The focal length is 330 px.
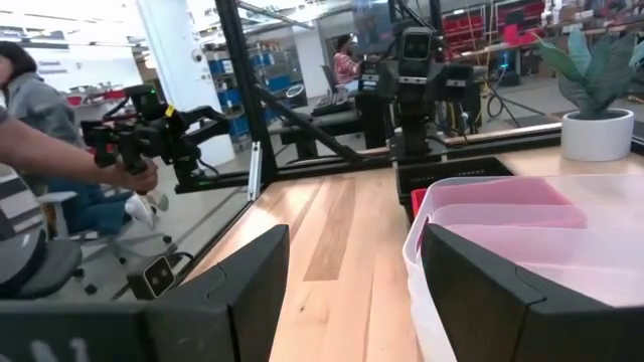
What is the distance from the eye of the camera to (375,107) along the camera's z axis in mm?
1090

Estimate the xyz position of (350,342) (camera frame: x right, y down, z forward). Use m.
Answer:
(0.024, 0.149, 0.306)

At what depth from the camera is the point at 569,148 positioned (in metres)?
0.593

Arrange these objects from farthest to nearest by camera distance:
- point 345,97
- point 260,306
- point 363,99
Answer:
point 345,97 → point 363,99 → point 260,306

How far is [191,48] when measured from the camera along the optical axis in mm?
3284

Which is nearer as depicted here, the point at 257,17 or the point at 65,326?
the point at 65,326

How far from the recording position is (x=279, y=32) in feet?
12.567

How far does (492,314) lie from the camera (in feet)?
0.216

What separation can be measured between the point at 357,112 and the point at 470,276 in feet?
3.610

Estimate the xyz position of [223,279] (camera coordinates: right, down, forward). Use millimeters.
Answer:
(-22, 20, 70)

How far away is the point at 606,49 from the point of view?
525 mm

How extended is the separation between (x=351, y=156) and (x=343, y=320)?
483mm

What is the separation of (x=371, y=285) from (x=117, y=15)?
4694mm

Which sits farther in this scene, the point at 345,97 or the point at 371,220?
the point at 345,97

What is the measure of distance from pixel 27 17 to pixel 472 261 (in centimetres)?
470.2

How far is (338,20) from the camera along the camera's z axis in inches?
148.13

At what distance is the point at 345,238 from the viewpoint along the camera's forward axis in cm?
48.3

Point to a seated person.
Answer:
(40, 191)
